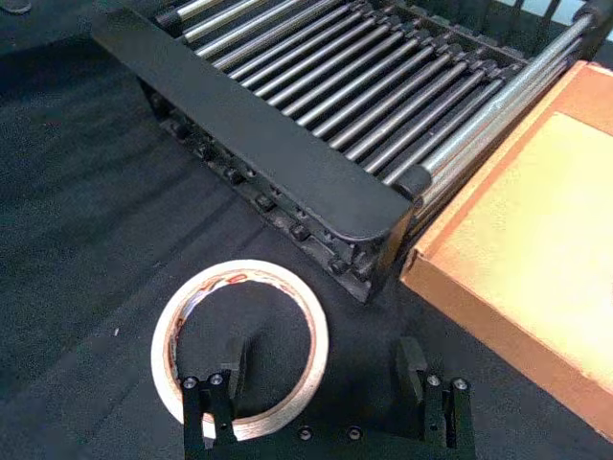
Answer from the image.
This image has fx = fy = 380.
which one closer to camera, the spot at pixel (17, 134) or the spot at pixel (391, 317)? spot at pixel (391, 317)
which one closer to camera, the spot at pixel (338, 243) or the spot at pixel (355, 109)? spot at pixel (338, 243)
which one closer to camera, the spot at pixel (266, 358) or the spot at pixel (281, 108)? spot at pixel (266, 358)
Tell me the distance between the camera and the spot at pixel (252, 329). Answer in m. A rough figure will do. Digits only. 0.21
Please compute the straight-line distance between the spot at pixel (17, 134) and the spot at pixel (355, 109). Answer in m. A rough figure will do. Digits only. 0.27
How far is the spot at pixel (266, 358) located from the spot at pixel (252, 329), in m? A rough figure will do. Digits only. 0.02
